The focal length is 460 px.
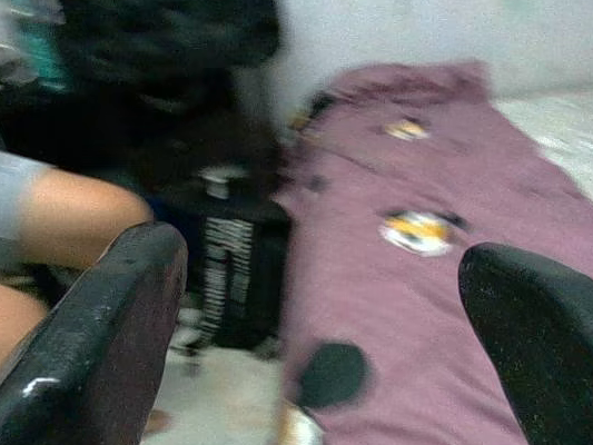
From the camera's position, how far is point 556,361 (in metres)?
0.069

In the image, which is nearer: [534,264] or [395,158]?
[534,264]

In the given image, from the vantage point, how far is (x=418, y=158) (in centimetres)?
92.1

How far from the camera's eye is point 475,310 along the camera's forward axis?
0.320ft

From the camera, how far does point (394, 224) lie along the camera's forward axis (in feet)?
2.394

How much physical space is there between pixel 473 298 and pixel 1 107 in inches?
48.14

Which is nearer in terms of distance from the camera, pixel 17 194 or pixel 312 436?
pixel 312 436

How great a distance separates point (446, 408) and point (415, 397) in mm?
29

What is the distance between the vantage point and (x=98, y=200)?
2.193 feet

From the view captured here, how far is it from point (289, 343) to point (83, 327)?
0.558m

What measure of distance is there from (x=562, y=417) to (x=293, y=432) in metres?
0.426

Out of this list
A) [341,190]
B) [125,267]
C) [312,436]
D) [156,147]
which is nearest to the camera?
[125,267]

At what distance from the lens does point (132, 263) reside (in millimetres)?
77

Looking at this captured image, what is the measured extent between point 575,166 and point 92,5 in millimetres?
977

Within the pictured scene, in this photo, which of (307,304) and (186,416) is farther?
(186,416)

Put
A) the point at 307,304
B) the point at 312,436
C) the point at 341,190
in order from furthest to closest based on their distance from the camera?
the point at 341,190, the point at 307,304, the point at 312,436

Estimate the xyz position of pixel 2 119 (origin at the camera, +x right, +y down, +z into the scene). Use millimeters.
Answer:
(-690, -242, 1059)

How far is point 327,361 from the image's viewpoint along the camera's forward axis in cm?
50.0

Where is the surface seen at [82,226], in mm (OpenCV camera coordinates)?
(-311, 6, 656)

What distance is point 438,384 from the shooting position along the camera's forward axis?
0.426 metres

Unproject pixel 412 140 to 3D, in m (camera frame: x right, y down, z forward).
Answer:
(0.258, -0.183, 1.012)

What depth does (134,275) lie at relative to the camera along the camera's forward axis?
0.240ft

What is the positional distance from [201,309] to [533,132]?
880 millimetres
